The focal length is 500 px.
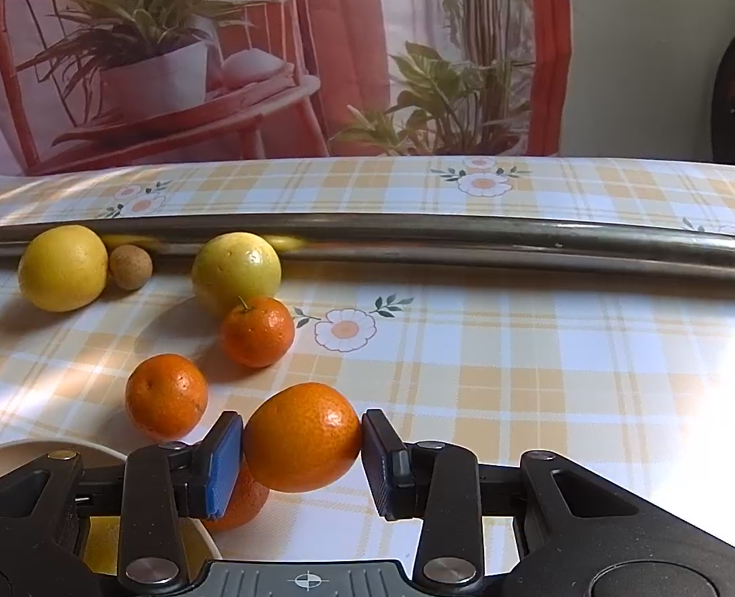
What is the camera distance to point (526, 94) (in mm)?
817

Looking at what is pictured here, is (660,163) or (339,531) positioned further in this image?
(660,163)

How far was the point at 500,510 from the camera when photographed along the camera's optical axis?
0.090 m

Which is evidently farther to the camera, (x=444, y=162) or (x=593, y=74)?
(x=593, y=74)

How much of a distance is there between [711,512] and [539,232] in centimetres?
16.3

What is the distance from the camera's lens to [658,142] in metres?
1.164

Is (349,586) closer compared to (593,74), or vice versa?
(349,586)

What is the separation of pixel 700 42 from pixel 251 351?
136.1cm

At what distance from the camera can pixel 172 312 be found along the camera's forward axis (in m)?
0.277

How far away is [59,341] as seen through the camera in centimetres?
26.6

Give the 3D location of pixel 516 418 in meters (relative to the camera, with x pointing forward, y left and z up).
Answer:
(0.207, -0.065, -0.051)

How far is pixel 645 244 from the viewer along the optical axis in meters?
0.246

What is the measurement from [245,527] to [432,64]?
28.53 inches

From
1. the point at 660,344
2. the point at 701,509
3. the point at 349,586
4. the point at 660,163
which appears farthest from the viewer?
the point at 660,163

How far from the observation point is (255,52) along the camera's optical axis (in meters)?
0.603

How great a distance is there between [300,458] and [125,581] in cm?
7.6

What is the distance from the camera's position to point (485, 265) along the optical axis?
0.270 meters

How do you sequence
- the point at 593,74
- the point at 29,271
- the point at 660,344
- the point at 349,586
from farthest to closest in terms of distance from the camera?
1. the point at 593,74
2. the point at 29,271
3. the point at 660,344
4. the point at 349,586

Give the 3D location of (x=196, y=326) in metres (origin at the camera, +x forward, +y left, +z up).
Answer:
(0.266, 0.093, -0.015)

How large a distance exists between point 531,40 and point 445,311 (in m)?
0.711

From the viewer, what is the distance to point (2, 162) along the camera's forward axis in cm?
52.9

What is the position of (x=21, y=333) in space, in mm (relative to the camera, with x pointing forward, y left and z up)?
(274, 224, -23)

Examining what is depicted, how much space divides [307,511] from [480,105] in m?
0.765
